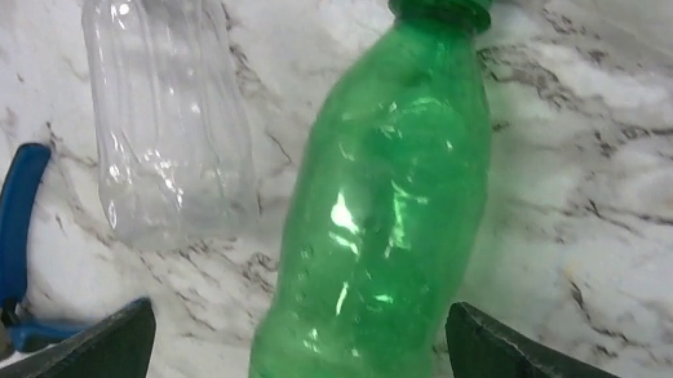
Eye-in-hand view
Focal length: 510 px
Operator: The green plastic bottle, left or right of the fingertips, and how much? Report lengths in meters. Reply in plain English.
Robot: The sideways correction needed to align the end effector with the green plastic bottle is 0.026 m to the right.
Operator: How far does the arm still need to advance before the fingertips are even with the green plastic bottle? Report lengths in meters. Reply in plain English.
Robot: The forward offset of the green plastic bottle from the gripper's fingertips along the gripper's pointing direction is 0.023 m.
